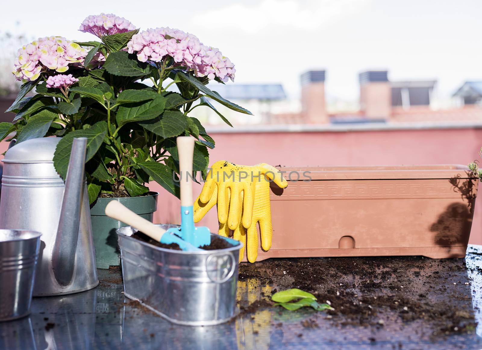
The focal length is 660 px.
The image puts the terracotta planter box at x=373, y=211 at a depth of 1.32 m.
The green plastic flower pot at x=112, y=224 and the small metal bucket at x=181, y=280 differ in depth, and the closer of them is the small metal bucket.
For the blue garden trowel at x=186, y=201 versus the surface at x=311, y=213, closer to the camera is the blue garden trowel at x=186, y=201.
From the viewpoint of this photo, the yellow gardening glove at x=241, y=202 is 1.23 m away.
